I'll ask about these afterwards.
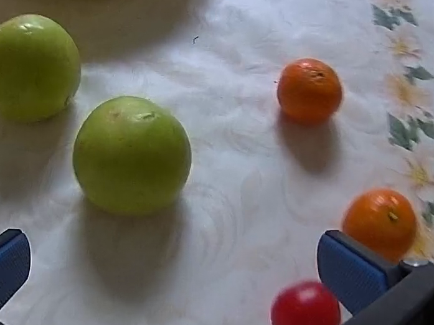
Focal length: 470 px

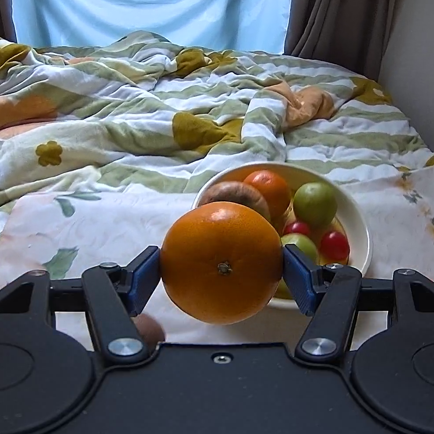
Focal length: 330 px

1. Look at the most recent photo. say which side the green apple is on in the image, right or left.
right
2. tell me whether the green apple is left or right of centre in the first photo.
left
